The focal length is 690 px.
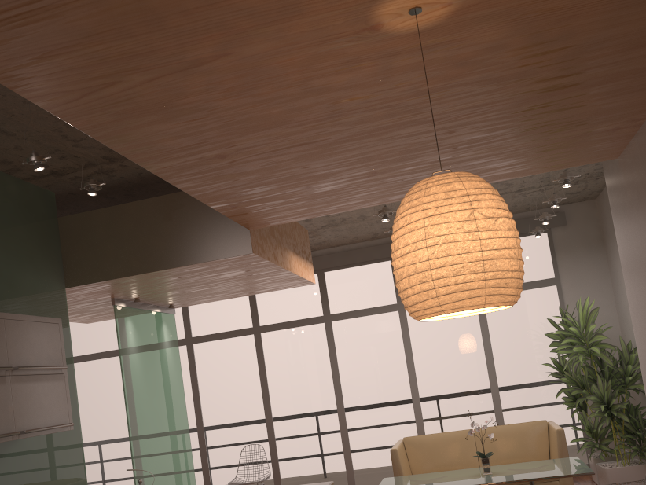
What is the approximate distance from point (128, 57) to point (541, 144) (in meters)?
2.59

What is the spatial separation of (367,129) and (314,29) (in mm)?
1065

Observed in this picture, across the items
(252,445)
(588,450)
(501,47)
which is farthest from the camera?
(252,445)

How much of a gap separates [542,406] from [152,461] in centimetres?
500

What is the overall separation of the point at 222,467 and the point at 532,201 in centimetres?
542

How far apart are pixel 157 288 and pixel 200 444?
4.25 m

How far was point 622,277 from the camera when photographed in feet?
26.8

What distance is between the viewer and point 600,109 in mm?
3706

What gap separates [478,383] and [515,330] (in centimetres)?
83

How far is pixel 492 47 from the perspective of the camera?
2.79 meters

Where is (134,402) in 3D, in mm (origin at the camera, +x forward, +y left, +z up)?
(6205, 1724, -1455)

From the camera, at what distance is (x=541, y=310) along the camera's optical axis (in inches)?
350

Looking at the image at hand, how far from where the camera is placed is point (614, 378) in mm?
7502

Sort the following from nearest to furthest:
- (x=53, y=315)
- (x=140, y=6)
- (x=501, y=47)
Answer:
(x=140, y=6), (x=501, y=47), (x=53, y=315)

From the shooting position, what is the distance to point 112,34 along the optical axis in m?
2.28

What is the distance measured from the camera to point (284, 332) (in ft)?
31.3

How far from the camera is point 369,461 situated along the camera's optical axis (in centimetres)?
900

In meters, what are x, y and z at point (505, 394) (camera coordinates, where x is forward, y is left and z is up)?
(8.80, -2.35, -1.96)

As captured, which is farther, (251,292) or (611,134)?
(251,292)

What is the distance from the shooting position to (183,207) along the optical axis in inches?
210

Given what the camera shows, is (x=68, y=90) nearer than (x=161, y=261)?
Yes

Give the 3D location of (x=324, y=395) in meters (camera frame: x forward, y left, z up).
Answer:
(9.27, -0.02, -2.08)

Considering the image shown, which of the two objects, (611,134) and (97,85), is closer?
(97,85)
